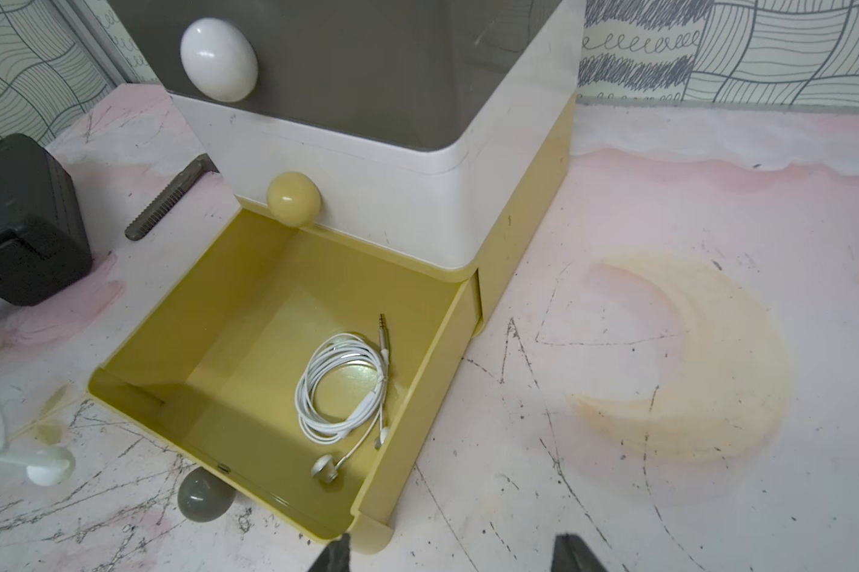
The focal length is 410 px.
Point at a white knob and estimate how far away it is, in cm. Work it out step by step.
Location: (218, 55)
Edge pixels: (193, 83), (244, 36)
Size in the image = √((244 − 193)² + (83 − 36)²) = 69 px
Real size ≈ 2.8 cm
Distance = focal length × real size / size in the image = 410 × 2.8 / 69 = 16.6 cm
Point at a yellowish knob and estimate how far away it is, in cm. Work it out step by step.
Location: (294, 196)
Edge pixels: (279, 221), (308, 177)
Size in the image = √((308 − 279)² + (221 − 177)²) = 53 px
Real size ≈ 2.8 cm
Distance = focal length × real size / size in the image = 410 × 2.8 / 53 = 21.7 cm
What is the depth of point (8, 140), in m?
0.422
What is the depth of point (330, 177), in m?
0.218
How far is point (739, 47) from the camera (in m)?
0.381
